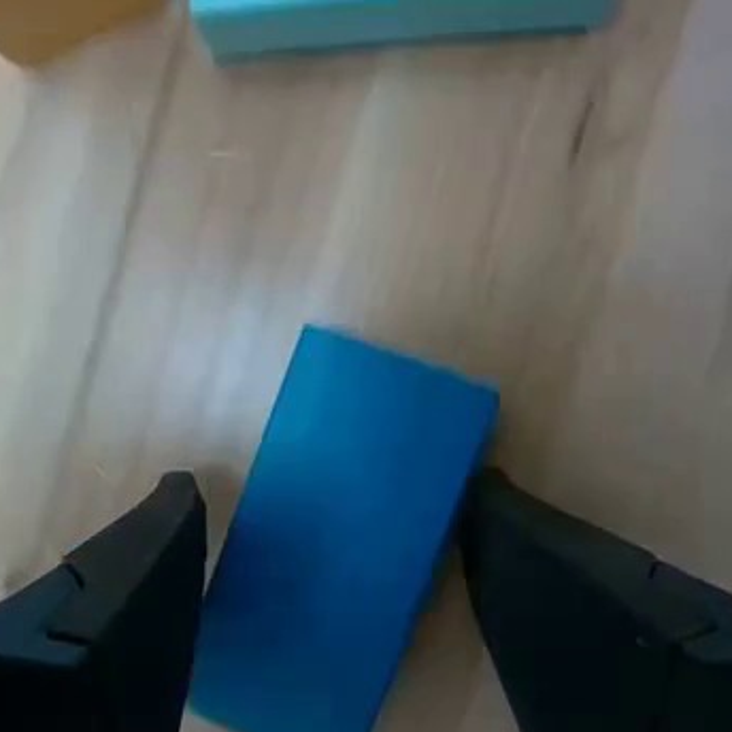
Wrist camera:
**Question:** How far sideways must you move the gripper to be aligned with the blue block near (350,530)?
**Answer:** Right: 0.001 metres

